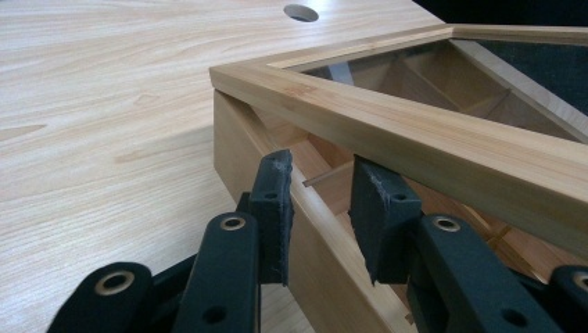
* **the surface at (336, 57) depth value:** 211 mm
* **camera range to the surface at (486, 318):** 47 mm
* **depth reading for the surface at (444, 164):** 72 mm
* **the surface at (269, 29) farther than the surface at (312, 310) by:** 211 mm
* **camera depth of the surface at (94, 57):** 281 mm
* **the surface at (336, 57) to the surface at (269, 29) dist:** 199 mm
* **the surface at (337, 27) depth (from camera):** 414 mm
